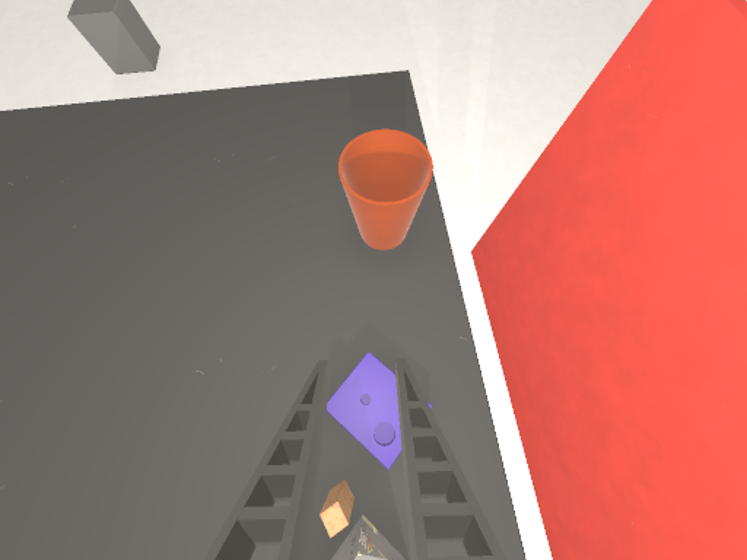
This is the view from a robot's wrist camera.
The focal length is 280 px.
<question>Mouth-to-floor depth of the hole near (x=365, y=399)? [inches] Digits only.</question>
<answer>0.4</answer>
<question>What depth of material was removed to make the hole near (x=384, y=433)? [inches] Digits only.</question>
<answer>0.3</answer>
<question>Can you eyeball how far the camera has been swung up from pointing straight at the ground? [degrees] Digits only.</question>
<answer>20</answer>
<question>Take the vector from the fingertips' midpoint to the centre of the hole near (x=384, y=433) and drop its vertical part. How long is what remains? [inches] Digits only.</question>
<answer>2.1</answer>
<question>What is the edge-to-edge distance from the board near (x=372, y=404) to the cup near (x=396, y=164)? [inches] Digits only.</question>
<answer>4.7</answer>
